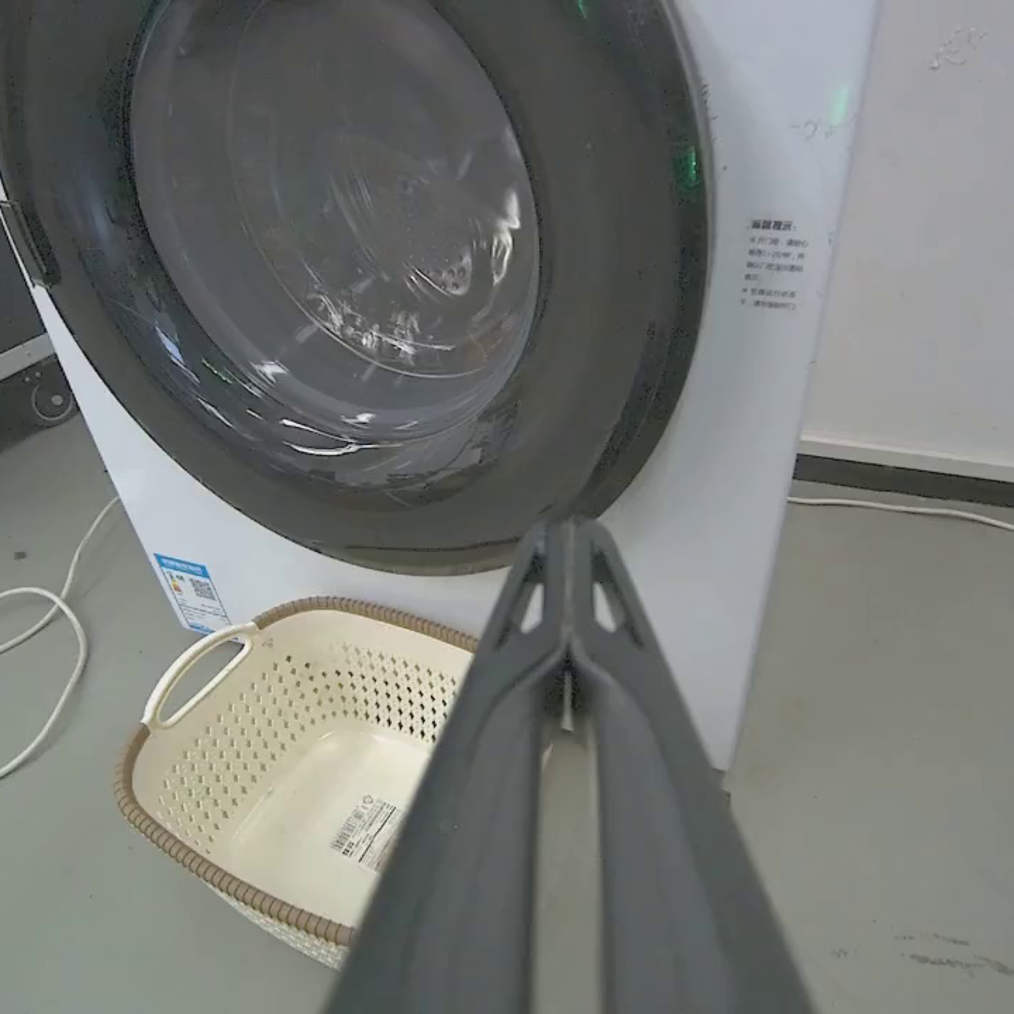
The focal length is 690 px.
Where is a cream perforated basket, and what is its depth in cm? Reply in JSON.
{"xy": [269, 776], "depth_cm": 63.7}
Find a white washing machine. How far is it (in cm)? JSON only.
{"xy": [426, 230], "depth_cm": 44.7}
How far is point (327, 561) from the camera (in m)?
0.621
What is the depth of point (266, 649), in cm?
61.8
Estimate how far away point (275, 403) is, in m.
0.531
